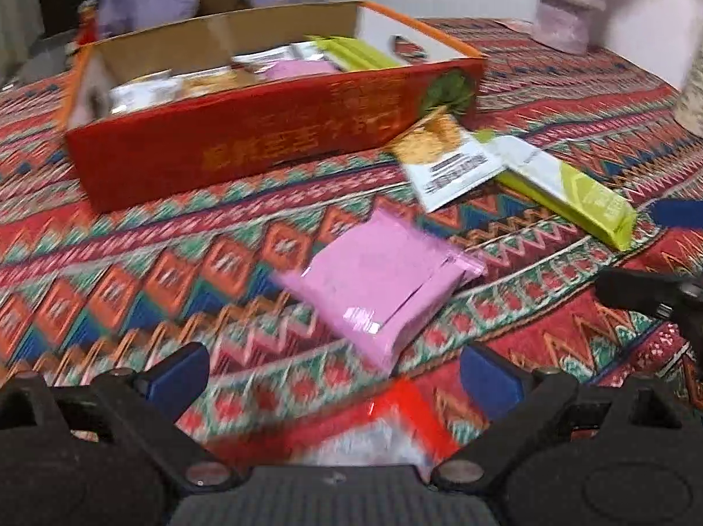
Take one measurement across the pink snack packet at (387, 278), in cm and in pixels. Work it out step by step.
Real size: about 6.4 cm
Opposite edges: (341, 235), (430, 319)
Size in pixels = sqrt((430 - 341)^2 + (319 - 235)^2) = 122 px
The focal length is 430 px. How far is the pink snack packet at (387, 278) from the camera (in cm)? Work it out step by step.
Distance = focal length * real size / size in pixels = 430 * 6.4 / 122 = 22.6 cm
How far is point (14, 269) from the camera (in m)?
0.229
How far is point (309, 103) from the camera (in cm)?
28.2
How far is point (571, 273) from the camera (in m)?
0.243
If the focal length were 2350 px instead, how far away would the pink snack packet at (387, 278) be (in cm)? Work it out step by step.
Distance = focal length * real size / size in pixels = 2350 * 6.4 / 122 = 123.3 cm
